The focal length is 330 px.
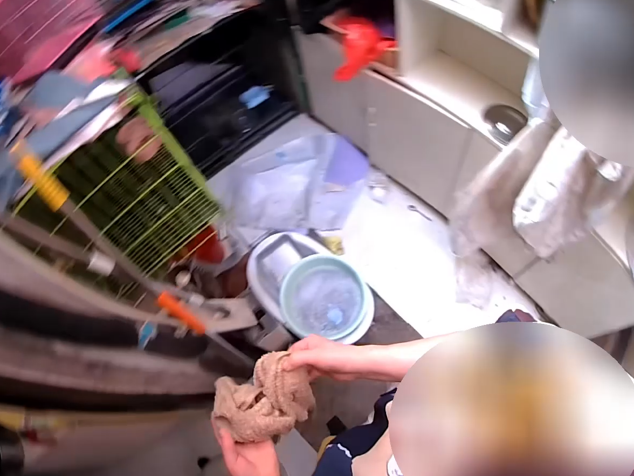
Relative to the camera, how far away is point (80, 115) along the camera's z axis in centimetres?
50.6

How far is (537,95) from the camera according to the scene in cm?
64.0

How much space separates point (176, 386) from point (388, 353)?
0.659m

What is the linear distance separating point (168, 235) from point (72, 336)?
18.79 inches

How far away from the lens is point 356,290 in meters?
1.358

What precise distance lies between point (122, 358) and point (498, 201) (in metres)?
1.132

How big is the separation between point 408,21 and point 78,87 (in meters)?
0.983

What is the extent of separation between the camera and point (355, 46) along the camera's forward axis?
0.991 metres

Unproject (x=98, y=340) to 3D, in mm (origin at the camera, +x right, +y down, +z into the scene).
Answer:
(-410, 200, 507)

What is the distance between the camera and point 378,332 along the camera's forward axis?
4.432 ft

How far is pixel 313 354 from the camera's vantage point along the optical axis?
1.487 feet

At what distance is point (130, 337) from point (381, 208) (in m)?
1.305

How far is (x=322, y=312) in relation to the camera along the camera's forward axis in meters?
1.352

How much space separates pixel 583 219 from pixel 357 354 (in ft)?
2.652

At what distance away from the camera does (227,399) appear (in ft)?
1.480

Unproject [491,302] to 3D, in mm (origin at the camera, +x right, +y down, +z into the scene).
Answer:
(811, 303, 1371)

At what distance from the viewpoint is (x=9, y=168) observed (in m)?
0.439

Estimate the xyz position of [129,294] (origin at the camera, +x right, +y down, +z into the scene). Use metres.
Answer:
(-0.511, 0.160, 0.799)
